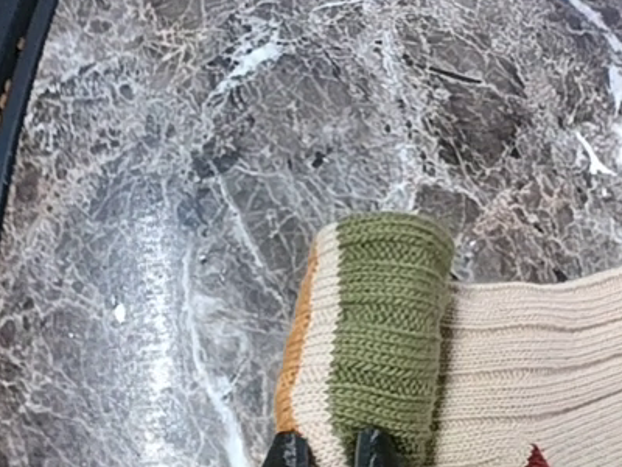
### Of the two, the short green roll near [384, 313] and the point at [150, 67], which one is farther back?
1) the point at [150, 67] 2) the short green roll near [384, 313]
1

### How far is the point at [151, 201] from me, looking through this camera?
1) 87 mm 2) 144 mm 3) 239 mm
2

### Is the point at [593, 97] or the point at [527, 285] the nearer one?
1) the point at [593, 97] 2) the point at [527, 285]
2

### How do the point at [304, 413] and the point at [381, 97] compare, which is closer to the camera?
1) the point at [381, 97] 2) the point at [304, 413]
2

